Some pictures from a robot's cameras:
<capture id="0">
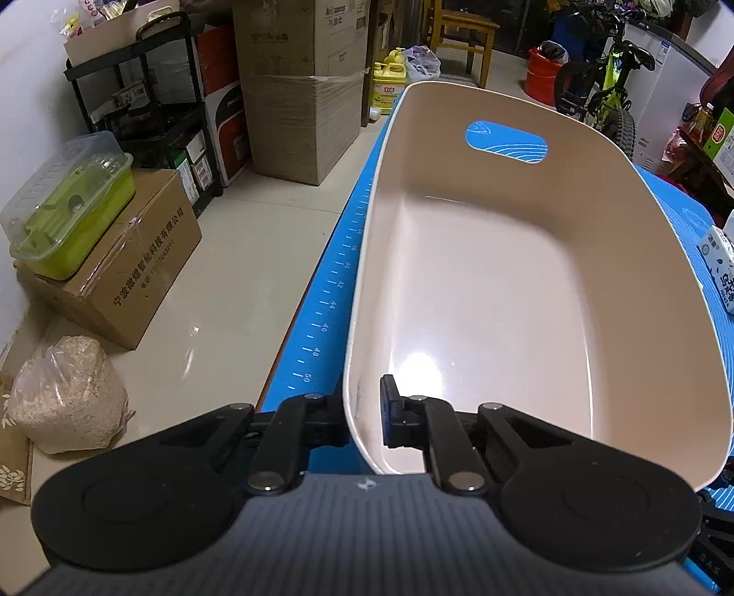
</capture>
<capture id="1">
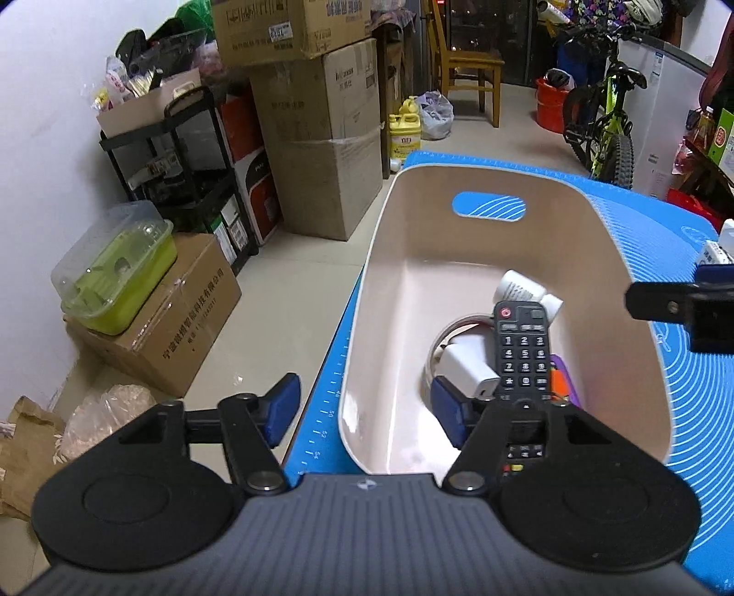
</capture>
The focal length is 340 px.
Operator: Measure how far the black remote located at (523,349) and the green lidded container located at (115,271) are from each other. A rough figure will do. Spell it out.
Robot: eighty-eight centimetres
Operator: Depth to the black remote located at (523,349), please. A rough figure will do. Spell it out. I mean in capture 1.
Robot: twenty-five centimetres
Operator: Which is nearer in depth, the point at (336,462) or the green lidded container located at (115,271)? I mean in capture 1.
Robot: the point at (336,462)
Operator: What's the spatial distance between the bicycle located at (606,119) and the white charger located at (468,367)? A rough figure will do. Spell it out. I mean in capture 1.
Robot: one hundred twelve centimetres
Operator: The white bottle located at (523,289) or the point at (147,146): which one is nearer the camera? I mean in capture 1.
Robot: the white bottle located at (523,289)
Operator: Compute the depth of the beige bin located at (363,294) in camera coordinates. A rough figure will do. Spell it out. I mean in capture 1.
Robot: twenty-two centimetres
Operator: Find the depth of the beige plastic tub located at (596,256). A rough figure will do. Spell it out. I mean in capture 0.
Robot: twenty-six centimetres
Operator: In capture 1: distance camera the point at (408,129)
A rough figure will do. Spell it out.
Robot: one hundred thirty-eight centimetres
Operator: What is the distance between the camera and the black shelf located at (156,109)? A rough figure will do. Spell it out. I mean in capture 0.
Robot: sixty-five centimetres
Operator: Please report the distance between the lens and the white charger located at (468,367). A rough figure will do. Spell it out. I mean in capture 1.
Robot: twenty-five centimetres
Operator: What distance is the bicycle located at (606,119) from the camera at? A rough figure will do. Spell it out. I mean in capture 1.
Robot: eighty-one centimetres
